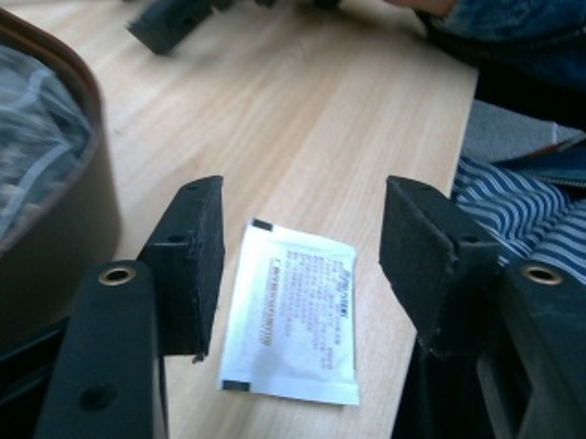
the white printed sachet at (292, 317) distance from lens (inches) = 6.2
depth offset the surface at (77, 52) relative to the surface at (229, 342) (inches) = 2.2
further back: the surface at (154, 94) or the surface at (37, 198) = surface at (154, 94)
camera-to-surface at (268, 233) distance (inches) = 6.9
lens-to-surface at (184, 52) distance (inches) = 8.8
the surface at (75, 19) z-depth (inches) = 8.5
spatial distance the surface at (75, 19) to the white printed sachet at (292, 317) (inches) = 7.9
